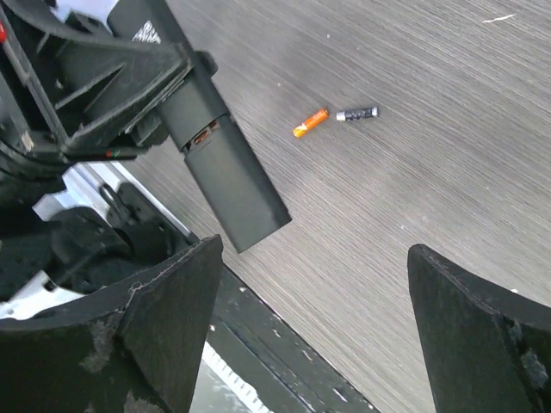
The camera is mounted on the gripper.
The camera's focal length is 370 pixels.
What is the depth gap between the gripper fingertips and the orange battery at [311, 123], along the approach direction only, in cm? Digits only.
23.3
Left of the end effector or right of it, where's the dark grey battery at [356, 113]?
right
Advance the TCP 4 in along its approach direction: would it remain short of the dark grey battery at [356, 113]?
Yes.
